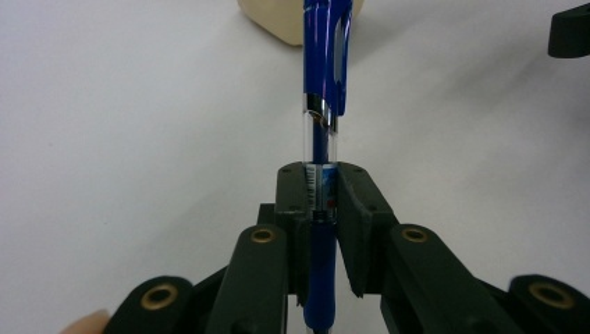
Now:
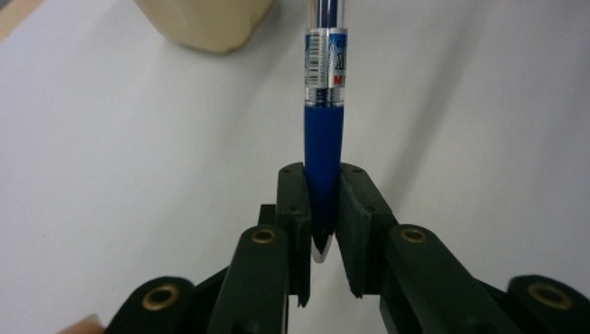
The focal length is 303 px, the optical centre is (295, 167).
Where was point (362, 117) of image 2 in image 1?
[403, 150]
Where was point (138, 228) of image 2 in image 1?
[152, 175]
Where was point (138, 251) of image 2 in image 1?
[145, 196]
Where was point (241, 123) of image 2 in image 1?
[287, 113]
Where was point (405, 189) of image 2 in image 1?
hidden
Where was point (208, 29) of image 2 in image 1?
[289, 17]
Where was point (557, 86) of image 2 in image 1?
[585, 188]
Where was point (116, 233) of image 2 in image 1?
[128, 171]
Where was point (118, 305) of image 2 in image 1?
[106, 243]
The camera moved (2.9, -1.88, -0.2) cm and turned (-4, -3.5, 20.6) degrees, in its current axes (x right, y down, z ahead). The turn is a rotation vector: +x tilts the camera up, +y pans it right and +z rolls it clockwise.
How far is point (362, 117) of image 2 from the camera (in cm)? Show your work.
Match in image 1: (403, 150)
Lens distortion: small
Corrected for the turn = (403, 150) rotated by (4, 3.5, -20.6) degrees = (408, 87)
Parallax in x = 408 - 362 = 46 px
Pixels from centre = 408 - 295 = 113 px
Depth = (focal length * move right - pixels from centre * move ahead) / parallax = (303 * 2.9 - 113 * (-0.2)) / 46 = (878.7 - (-22.6)) / 46 = 901.3 / 46 = 19.6 cm
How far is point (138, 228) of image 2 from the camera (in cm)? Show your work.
Match in image 1: (152, 175)
Lens distortion: small
Corrected for the turn = (152, 175) rotated by (4, 3.5, -20.6) degrees = (182, 199)
Parallax in x = 182 - 138 = 44 px
Pixels from centre = 182 - 295 = -113 px
Depth = (focal length * move right - pixels from centre * move ahead) / parallax = (303 * 2.9 - (-113) * (-0.2)) / 44 = (878.7 - 22.6) / 44 = 856.1 / 44 = 19.5 cm
